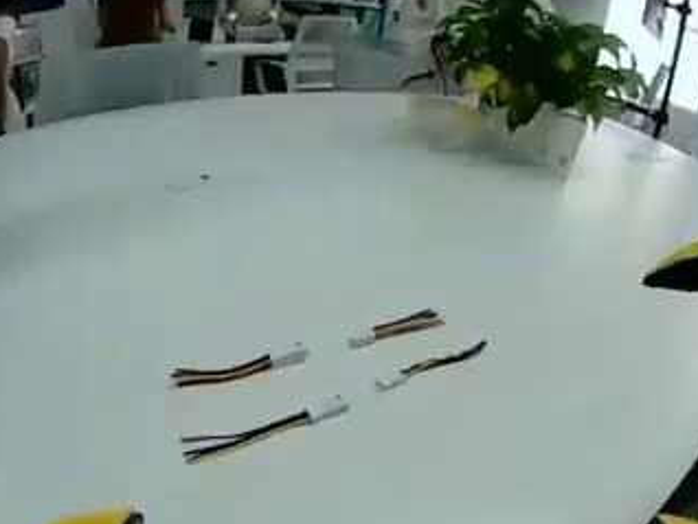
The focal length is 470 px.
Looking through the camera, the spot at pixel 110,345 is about 30.6 cm away.
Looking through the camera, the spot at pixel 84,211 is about 49.9 cm away.
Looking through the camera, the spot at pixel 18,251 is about 41.4 cm away.
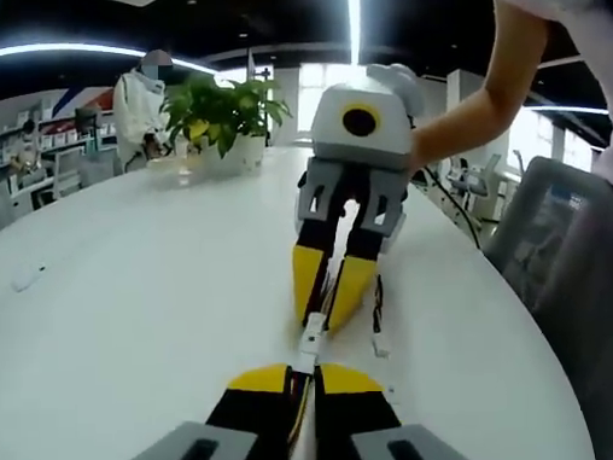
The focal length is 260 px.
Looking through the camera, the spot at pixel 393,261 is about 28.1 cm away.
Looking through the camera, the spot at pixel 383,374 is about 14.0 cm away.
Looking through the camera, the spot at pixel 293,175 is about 74.0 cm away.
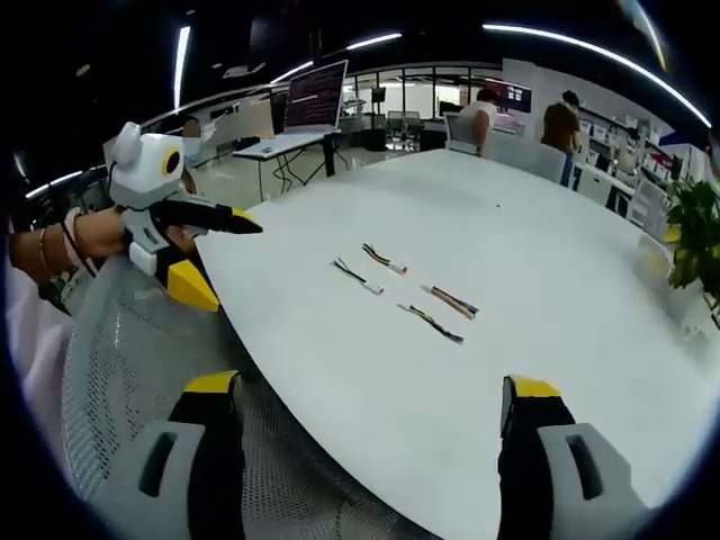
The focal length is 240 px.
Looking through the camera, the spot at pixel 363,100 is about 429.6 cm away.
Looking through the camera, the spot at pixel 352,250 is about 38.9 cm away.
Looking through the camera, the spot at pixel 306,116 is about 68.0 cm away.
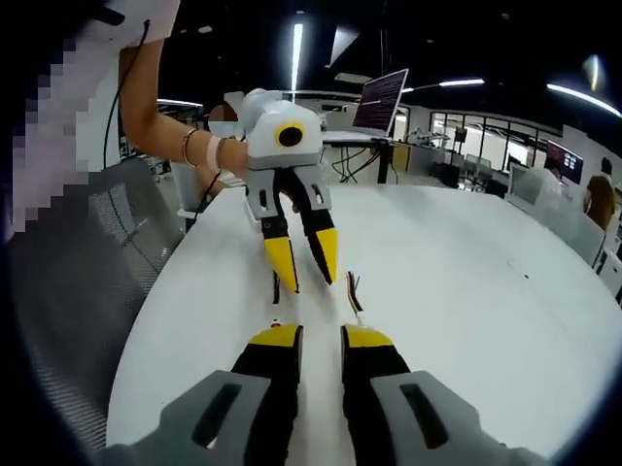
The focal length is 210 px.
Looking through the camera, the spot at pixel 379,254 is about 28.9 cm away.
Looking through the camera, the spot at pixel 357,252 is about 29.1 cm away.
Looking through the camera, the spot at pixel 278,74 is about 396.9 cm away.
